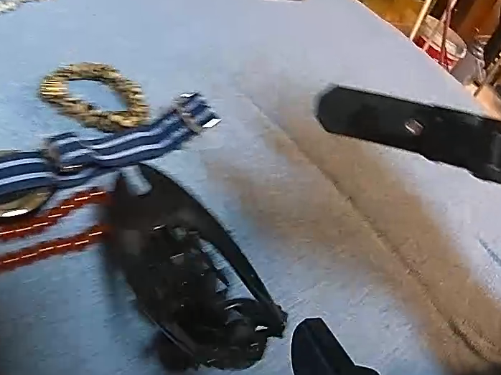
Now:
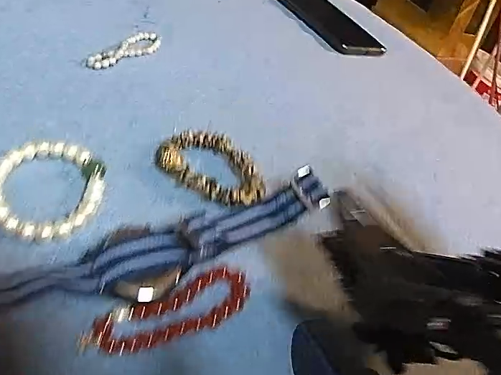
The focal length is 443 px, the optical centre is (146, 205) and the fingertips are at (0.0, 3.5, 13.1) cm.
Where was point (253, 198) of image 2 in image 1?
[133, 122]
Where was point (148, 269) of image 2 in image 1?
[12, 189]
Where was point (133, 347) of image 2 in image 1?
out of view
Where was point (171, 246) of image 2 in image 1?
[37, 166]
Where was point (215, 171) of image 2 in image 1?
[97, 99]
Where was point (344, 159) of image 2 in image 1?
[248, 93]
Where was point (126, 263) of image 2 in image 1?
out of view
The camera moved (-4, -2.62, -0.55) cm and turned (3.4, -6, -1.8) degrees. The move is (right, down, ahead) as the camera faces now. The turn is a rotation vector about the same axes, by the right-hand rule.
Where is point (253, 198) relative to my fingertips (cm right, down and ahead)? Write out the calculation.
Same point in image 1: (133, 122)
Lens distortion: small
With the camera's turn undone = (133, 122) rotated by (-3.4, 6, 1.8) degrees = (182, 149)
Shift in x = 182 - 253 = -71 px
Pixels from centre = 182 - 146 = 36 px
Depth = (focal length * move right - pixels from centre * move ahead) / shift = (443 * (-4) - 36 * (-0.55)) / (-71) = (-1772 - (-19.8)) / (-71) = -1752.2 / (-71) = 24.7 cm
Right of the camera = (x - centre x) * depth / focal length = (253 - 146) * 24.7 / 443 = 6.0 cm
Down from the camera = (y - centre y) * depth / focal length = (198 - 205) * 24.7 / 443 = -0.4 cm
Offset = (right, down, depth) - fingertips = (6.0, -0.4, 24.7) - (0.0, 3.5, 13.1) = (6.0, -3.9, 11.6) cm
Between the fingers? no
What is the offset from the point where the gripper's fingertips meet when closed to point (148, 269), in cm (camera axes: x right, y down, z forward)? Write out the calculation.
Same point in image 1: (12, 189)
Lens distortion: small
With the camera's turn undone = (12, 189) rotated by (-3.4, 6, 1.8) degrees = (61, 212)
Shift in x = 61 - 148 = -87 px
Pixels from centre = 61 - 146 = -85 px
Depth = (focal length * move right - pixels from centre * move ahead) / shift = (443 * (-4) - (-85) * (-0.55)) / (-87) = (-1772 - 46.75) / (-87) = -1818.75 / (-87) = 20.9 cm
Right of the camera = (x - centre x) * depth / focal length = (148 - 146) * 20.9 / 443 = 0.1 cm
Down from the camera = (y - centre y) * depth / focal length = (269 - 205) * 20.9 / 443 = 3.0 cm
Offset = (right, down, depth) - fingertips = (0.1, 3.0, 20.9) - (0.0, 3.5, 13.1) = (0.1, -0.5, 7.8) cm
Between the fingers? no
